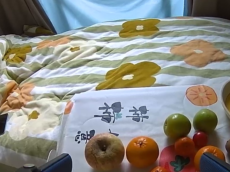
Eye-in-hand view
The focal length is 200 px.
<question>In the real world, how wide is the large round orange at pixel column 142, row 151 (inches)? Digits only.</question>
<answer>2.4</answer>
<question>Determine whether the wrinkled yellow-brown apple at pixel column 105, row 151 is narrower than 1 inch.</question>
<answer>No</answer>
